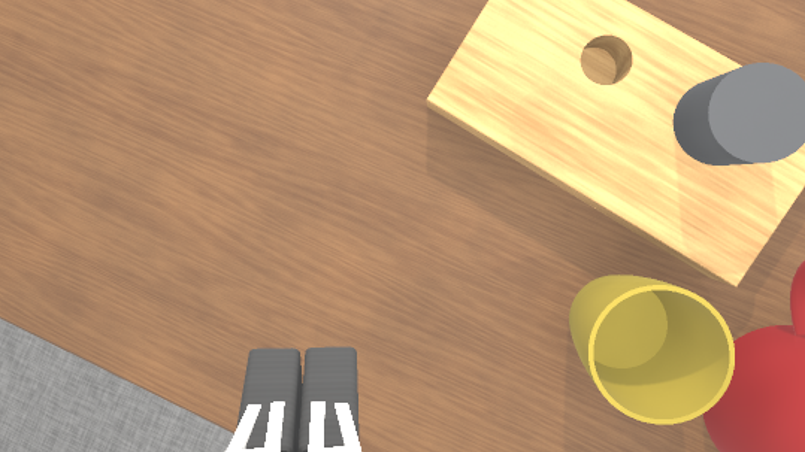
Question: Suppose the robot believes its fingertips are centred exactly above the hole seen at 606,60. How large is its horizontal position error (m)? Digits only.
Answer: 0.136

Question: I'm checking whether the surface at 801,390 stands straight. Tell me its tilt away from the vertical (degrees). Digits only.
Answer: 1

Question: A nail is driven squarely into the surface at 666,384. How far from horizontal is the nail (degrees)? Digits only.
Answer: 4

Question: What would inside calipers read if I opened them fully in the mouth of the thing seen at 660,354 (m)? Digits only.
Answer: 0.053

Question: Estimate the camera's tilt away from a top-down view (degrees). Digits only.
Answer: 4

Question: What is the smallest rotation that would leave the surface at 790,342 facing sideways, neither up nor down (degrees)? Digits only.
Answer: 2

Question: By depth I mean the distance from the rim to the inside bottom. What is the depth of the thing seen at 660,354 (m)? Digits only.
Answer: 0.065

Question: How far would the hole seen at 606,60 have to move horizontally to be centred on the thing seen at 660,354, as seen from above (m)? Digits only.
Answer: 0.128

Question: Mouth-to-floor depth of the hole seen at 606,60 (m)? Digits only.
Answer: 0.031

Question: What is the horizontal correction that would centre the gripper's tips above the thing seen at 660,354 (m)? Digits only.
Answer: 0.118

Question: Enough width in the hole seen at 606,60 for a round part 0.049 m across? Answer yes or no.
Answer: No.

